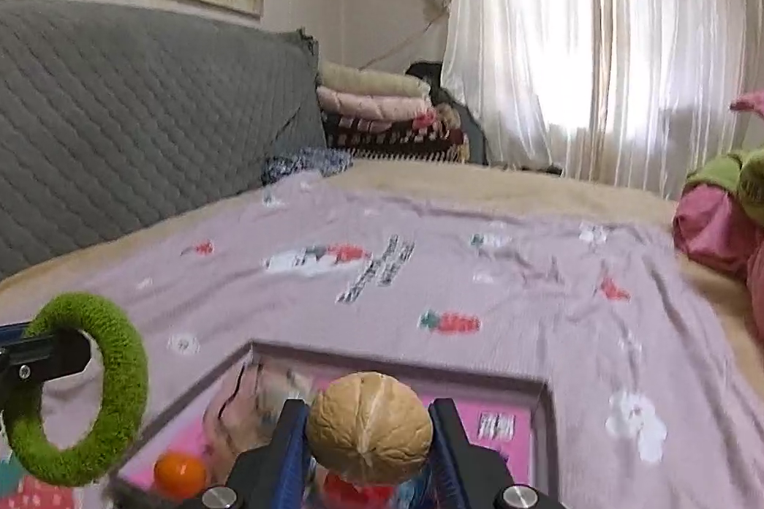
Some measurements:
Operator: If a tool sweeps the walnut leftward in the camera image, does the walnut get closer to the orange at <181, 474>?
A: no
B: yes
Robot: B
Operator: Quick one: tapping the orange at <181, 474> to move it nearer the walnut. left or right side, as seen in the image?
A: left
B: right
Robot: A
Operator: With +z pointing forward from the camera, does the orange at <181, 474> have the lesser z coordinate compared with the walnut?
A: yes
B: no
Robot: B
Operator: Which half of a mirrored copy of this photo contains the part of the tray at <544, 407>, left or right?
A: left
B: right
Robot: A
